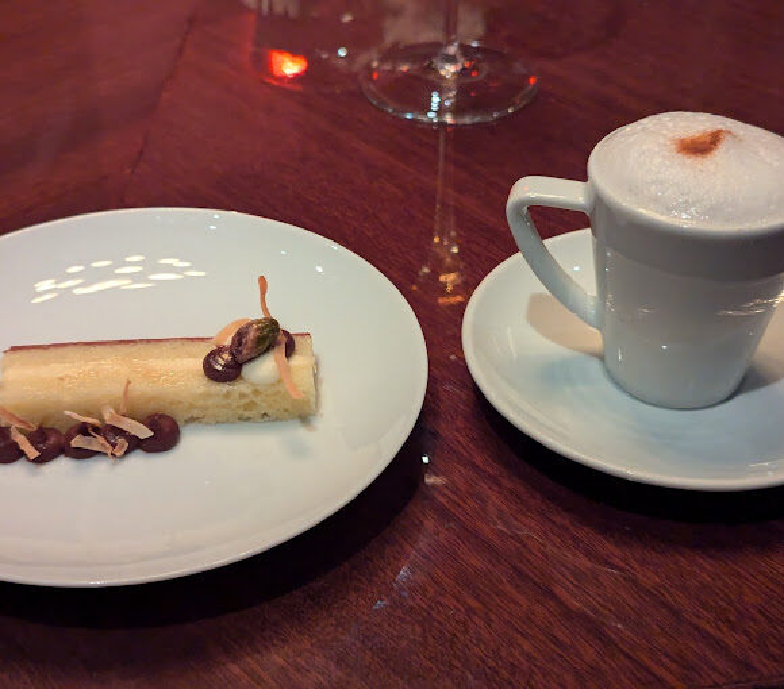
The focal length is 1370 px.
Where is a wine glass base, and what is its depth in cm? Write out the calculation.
Position in the image: (448, 84)
Edge pixels: (360, 81), (535, 87)
Span in pixels = √((535 − 360)² + (87 − 81)²) = 175 px
Real span ≈ 9.5 cm
Distance from the camera = focal length × real span / span in pixels = 1370 × 9.5 / 175 = 74.4 cm
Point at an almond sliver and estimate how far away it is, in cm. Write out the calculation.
Position in the image: (126, 423)
Edge pixels: (102, 411), (152, 435)
Span in pixels = √((152 − 102)² + (435 − 411)²) = 55 px
Real span ≈ 2.0 cm
Distance from the camera = focal length × real span / span in pixels = 1370 × 2.0 / 55 = 49.8 cm
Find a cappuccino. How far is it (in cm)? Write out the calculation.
Position in the image: (695, 170)
Edge pixels: (591, 156), (783, 183)
Span in pixels = √((783 − 591)² + (183 − 156)²) = 194 px
Real span ≈ 6.5 cm
Distance from the camera = focal length × real span / span in pixels = 1370 × 6.5 / 194 = 45.9 cm
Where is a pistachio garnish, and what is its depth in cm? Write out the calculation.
Position in the image: (253, 339)
Edge pixels: (231, 355), (276, 322)
Span in pixels = √((276 − 231)² + (355 − 322)²) = 56 px
Real span ≈ 2.0 cm
Distance from the camera = focal length × real span / span in pixels = 1370 × 2.0 / 56 = 48.9 cm
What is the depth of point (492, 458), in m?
0.496
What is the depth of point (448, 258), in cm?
60.0
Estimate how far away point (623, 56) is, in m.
0.774
